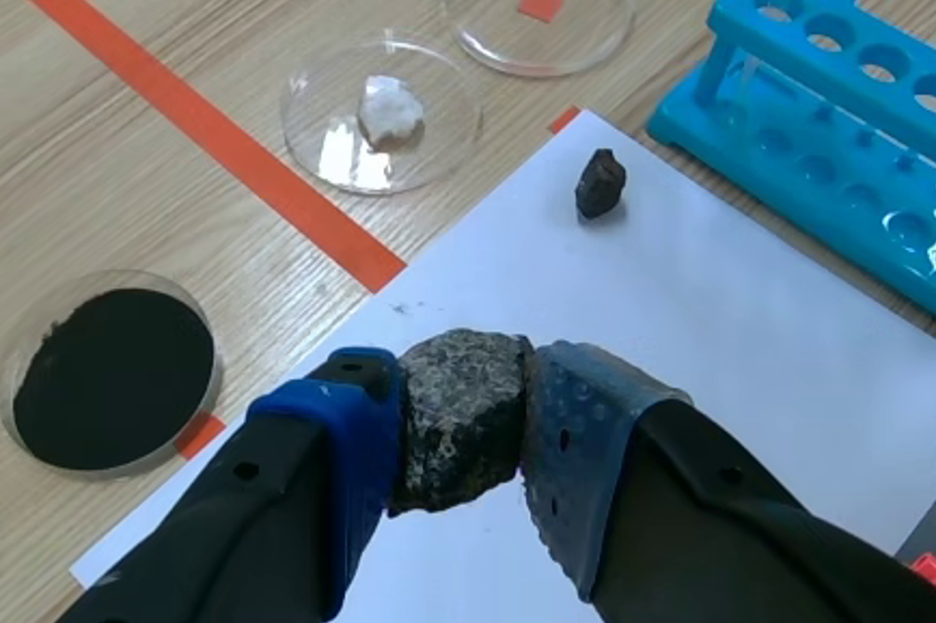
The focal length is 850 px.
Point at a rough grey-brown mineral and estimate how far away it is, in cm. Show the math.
Pixel: (460, 414)
Endpoints: (456, 504), (467, 328)
Apparent size = sqrt((467 - 456)^2 + (504 - 328)^2) = 176 px
Actual size: about 3.0 cm
Depth = focal length * actual size / apparent size = 850 * 3.0 / 176 = 14.5 cm
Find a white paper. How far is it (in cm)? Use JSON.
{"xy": [790, 371], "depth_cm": 32.4}
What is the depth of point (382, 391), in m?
0.128
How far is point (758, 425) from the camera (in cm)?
31.6
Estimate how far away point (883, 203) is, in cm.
33.8
